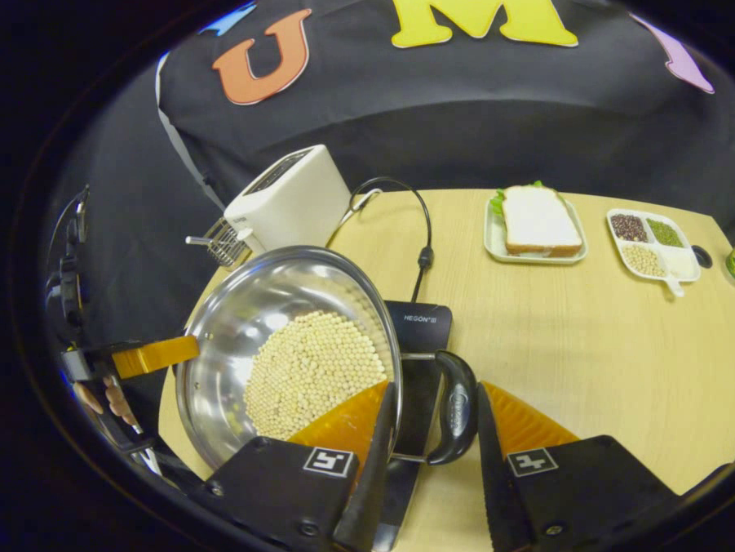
[request] Which is closest to the camera between the black induction cooktop near (417, 331) and the point at (378, 420)?
[reply] the point at (378, 420)
[request] Which is closest to the camera between the sandwich plate near (534, 224) and the point at (429, 379)?
[reply] the point at (429, 379)
[request] Which is closest to the camera between the point at (538, 425) and the point at (245, 411)?
[reply] the point at (538, 425)
